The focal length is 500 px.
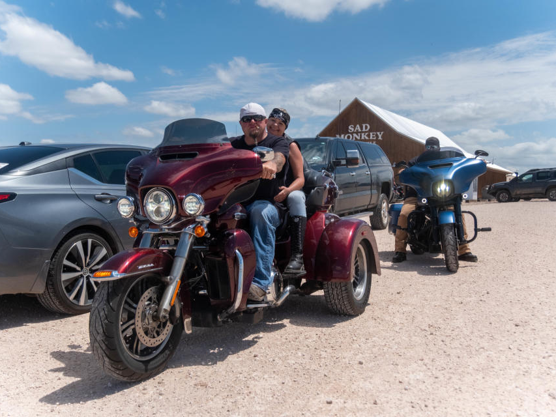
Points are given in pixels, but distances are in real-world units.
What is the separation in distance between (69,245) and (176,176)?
6.47 feet

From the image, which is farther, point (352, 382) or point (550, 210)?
point (550, 210)

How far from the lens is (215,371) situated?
3.46m

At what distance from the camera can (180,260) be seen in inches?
126

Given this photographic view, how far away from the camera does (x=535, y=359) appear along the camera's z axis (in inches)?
136

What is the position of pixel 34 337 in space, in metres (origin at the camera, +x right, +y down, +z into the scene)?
(-2.09, 1.10, 4.34)

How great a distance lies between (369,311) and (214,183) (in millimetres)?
2309

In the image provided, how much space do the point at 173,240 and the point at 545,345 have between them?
287 centimetres

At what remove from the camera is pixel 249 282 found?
3593mm

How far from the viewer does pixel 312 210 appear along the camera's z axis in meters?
4.82

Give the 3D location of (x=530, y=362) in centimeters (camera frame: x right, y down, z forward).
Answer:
(173, 106, 339)

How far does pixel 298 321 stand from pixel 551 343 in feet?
6.81

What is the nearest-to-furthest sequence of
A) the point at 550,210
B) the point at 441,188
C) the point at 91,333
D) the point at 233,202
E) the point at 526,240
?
the point at 91,333 → the point at 233,202 → the point at 441,188 → the point at 526,240 → the point at 550,210

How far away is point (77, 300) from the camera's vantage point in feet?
15.9

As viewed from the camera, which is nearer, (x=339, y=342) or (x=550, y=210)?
(x=339, y=342)

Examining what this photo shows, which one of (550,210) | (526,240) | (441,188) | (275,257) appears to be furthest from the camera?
(550,210)

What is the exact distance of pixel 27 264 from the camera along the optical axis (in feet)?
14.3

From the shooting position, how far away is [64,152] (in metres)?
5.12

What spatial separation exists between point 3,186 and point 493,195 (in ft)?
97.9

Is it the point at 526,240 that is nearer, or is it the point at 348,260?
the point at 348,260

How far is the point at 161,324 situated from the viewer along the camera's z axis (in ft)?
11.2

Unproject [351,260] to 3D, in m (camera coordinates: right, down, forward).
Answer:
(0.66, 0.46, 4.45)

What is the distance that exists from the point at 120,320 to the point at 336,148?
23.7 feet
